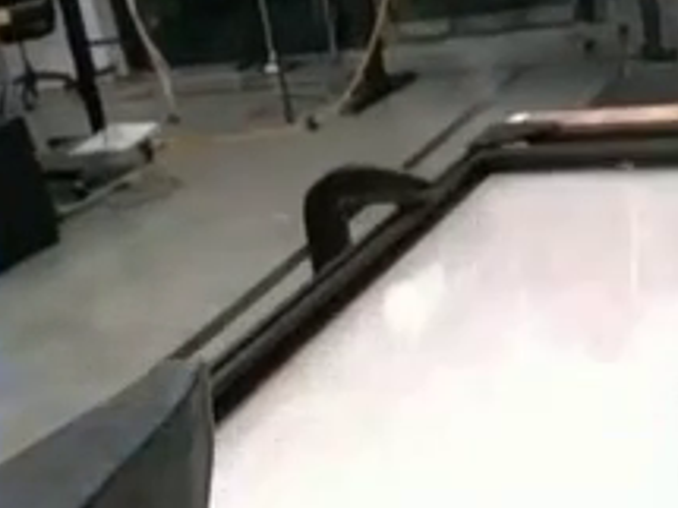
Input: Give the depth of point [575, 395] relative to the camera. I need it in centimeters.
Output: 48 centimeters
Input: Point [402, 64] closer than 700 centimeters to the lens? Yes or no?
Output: yes
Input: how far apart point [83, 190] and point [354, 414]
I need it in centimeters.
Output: 367 centimeters
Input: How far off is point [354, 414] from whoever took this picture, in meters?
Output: 0.51 meters
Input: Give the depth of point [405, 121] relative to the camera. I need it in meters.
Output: 4.16 meters
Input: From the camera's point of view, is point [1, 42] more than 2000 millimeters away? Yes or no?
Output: yes
